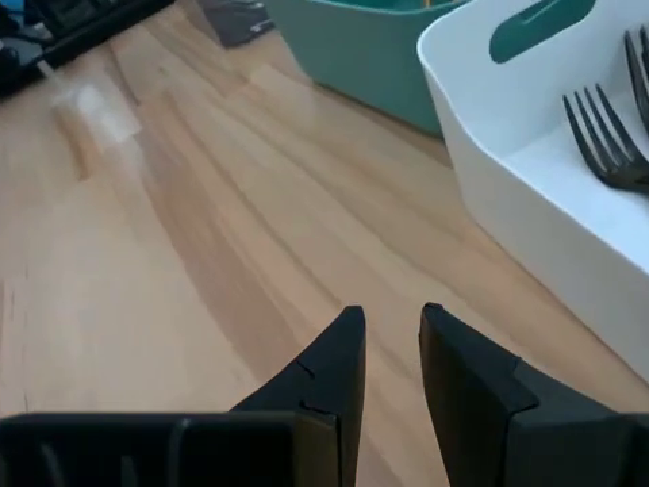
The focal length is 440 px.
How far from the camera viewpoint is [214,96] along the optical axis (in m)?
0.38

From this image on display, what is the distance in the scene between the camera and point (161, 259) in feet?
0.86

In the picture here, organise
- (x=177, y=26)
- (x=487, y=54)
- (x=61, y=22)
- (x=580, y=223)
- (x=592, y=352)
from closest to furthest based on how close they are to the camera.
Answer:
(x=580, y=223)
(x=592, y=352)
(x=487, y=54)
(x=177, y=26)
(x=61, y=22)

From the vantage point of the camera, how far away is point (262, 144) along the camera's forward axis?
30.8 centimetres

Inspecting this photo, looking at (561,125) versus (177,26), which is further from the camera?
(177,26)

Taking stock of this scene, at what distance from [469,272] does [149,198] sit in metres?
0.23

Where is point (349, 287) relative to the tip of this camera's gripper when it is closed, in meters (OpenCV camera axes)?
(-0.006, 0.001, 0.094)

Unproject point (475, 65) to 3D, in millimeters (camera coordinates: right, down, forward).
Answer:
(63, -74, 178)

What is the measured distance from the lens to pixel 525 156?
211mm

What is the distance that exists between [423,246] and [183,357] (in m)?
0.12

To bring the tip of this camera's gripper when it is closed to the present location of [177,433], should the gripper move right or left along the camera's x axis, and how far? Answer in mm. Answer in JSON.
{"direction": "left", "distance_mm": 30}

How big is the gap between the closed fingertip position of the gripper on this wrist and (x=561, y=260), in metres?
0.07

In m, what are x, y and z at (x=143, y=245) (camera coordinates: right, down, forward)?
(-0.110, 0.001, 0.275)

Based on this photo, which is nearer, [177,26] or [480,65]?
[480,65]

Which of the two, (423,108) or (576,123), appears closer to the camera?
(576,123)

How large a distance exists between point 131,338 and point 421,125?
191 millimetres

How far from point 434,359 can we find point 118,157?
34.5 centimetres

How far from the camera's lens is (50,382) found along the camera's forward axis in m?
0.23

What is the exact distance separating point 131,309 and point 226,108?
188 millimetres

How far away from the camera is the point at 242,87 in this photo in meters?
0.38

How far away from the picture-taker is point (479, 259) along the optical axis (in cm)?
18.8

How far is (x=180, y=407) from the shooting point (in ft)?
0.63

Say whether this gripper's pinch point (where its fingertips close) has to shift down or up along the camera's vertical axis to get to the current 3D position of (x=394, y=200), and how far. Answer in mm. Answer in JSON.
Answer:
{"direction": "up", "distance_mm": 41}

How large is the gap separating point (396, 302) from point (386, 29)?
0.12 m

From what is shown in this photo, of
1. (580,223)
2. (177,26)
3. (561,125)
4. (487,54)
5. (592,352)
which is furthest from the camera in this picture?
(177,26)

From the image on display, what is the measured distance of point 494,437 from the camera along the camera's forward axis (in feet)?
0.22

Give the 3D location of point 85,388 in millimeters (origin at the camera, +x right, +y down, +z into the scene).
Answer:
(-113, 69, 216)
